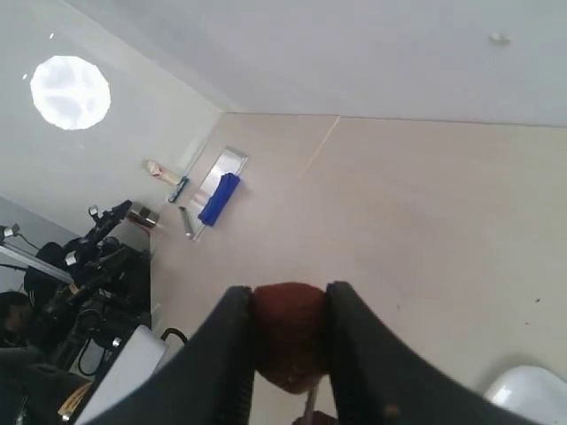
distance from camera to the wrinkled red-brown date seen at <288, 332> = 0.10 m.
